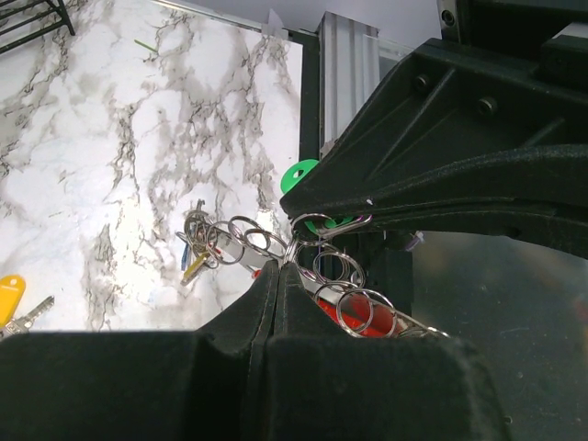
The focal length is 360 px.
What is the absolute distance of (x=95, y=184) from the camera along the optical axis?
377 millimetres

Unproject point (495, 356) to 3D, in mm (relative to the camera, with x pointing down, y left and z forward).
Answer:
(181, -273, 488)

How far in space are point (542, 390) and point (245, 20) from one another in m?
0.671

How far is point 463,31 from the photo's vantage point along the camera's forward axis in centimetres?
12.5

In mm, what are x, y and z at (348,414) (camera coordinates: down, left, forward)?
(16, -4, 30)

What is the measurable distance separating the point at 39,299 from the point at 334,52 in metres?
0.483

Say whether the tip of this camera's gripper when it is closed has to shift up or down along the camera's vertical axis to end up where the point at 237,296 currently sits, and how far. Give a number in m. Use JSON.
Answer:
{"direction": "down", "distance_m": 0.060}

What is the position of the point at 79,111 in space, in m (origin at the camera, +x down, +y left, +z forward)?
(-0.124, 0.237, 0.389)

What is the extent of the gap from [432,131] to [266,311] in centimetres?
8.6

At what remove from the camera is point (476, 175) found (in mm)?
104

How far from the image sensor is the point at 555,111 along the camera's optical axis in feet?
0.324

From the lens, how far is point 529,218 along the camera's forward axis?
0.359 ft

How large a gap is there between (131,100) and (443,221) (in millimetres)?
401

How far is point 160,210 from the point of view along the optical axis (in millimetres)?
392

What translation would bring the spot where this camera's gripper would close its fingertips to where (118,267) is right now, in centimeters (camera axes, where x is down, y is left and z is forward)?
(2.5, 17.4, 21.5)

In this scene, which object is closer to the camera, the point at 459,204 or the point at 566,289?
the point at 459,204

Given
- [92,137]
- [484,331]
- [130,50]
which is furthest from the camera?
[484,331]

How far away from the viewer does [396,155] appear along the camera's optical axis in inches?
5.06

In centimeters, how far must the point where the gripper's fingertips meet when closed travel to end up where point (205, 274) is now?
26.1

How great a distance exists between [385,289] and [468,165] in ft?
1.218

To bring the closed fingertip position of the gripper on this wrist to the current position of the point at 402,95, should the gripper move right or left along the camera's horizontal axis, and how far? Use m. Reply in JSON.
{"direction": "right", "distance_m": 0.048}

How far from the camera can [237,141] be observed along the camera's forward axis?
0.443 meters

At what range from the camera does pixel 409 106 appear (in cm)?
14.1

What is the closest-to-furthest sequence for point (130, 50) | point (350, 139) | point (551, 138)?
point (551, 138) → point (350, 139) → point (130, 50)

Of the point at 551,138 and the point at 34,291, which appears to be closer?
the point at 551,138

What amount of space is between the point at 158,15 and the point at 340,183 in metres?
0.445

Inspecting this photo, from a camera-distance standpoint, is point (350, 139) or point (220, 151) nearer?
point (350, 139)
